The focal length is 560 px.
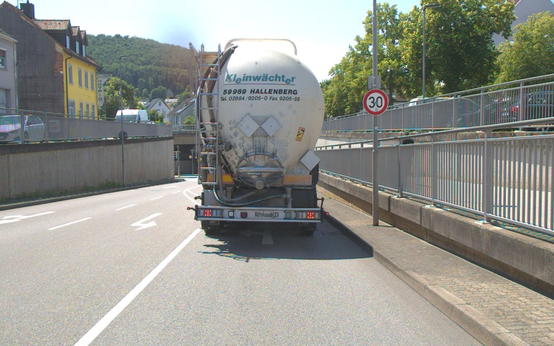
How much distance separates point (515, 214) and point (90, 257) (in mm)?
6597

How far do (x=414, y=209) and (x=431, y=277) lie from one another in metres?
3.91

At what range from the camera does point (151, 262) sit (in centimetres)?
890

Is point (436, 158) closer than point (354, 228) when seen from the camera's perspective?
Yes

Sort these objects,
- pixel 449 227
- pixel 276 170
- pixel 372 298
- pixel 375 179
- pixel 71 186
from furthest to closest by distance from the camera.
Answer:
pixel 71 186 > pixel 375 179 > pixel 276 170 > pixel 449 227 > pixel 372 298

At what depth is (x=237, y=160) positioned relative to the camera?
406 inches

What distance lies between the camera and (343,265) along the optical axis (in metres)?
8.86

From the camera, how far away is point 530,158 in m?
6.60

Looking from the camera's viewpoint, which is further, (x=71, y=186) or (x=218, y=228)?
(x=71, y=186)

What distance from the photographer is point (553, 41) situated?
1804 inches

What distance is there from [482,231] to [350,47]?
1404 inches

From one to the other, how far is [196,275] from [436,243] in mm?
4413

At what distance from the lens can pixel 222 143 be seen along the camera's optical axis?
10.2 metres

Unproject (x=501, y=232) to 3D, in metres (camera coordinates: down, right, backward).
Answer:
(0.70, 2.80, -6.98)

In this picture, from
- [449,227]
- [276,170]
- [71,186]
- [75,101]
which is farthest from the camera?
[75,101]

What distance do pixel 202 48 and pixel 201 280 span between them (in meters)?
4.48

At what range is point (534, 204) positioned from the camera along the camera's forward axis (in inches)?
258

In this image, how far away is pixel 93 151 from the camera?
32096mm

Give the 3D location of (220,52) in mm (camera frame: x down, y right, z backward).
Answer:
(-2193, -1069, -10701)

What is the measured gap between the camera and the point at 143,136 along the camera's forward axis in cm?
4592

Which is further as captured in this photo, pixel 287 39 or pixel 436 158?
pixel 287 39

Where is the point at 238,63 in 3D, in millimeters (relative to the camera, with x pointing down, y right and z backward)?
(-1913, -702, -10276)

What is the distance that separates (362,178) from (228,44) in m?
7.99
